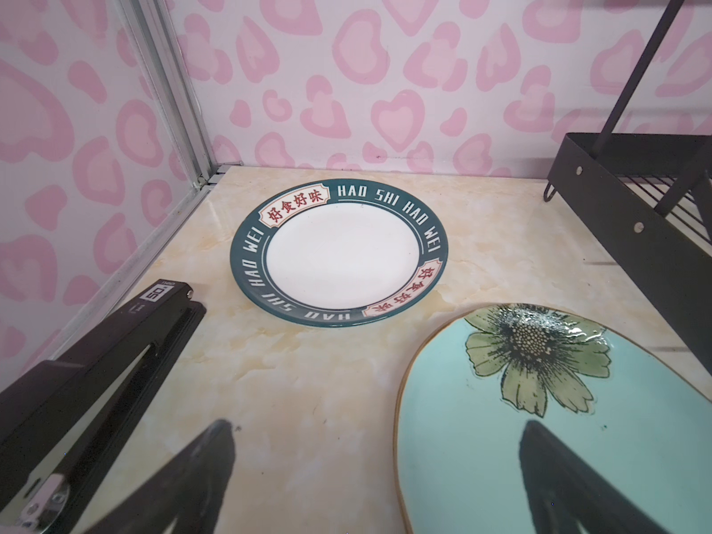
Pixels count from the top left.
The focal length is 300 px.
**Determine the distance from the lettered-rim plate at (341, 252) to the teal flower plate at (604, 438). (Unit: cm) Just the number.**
24

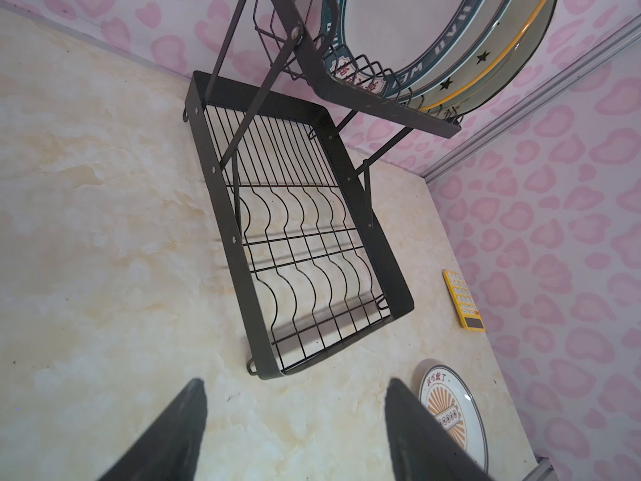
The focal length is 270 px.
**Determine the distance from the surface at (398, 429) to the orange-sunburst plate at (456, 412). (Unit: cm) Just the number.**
56

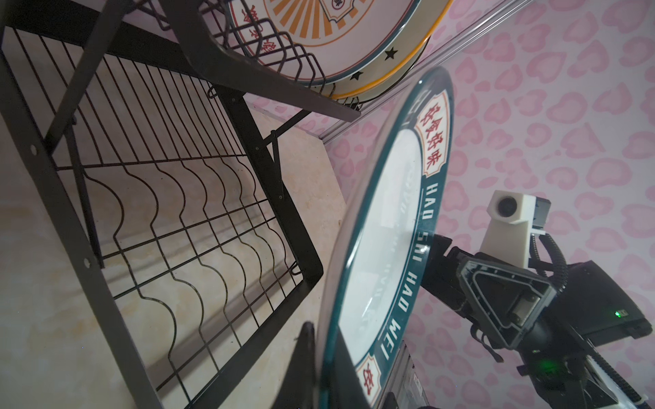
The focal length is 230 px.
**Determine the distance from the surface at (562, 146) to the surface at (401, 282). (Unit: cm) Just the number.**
69

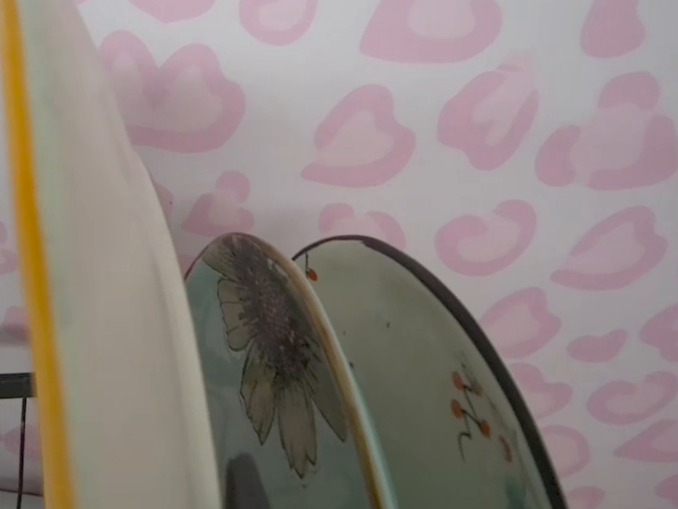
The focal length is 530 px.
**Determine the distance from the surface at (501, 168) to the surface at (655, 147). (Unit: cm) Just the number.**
8

